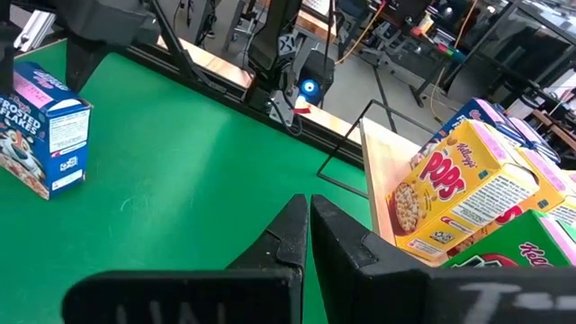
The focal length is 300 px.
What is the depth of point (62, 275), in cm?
27.5
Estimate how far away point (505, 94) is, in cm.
395.6
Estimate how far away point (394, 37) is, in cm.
405.8
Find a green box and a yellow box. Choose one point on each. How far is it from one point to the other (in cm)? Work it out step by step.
Green box: pixel (533, 242), depth ≈ 17.2 cm
Yellow box: pixel (472, 179), depth ≈ 23.2 cm
Difference across the image ≈ 3.4 cm
Depth difference = 23.2 - 17.2 = 6.0 cm
Distance = √(difference across the image² + depth difference²) = √(3.4² + 6.0²) = 6.9 cm
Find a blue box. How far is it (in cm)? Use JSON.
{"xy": [45, 112], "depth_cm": 24.9}
